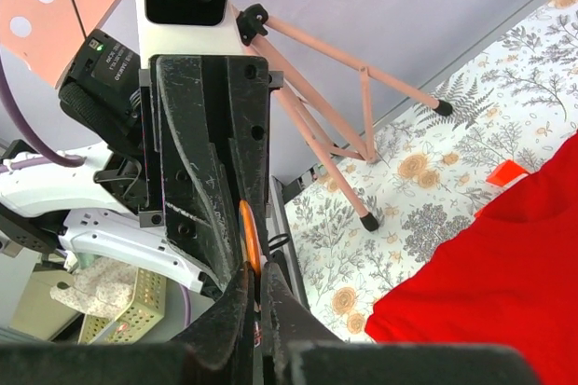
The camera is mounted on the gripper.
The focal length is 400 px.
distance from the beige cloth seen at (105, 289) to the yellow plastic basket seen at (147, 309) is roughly 0.141 meters
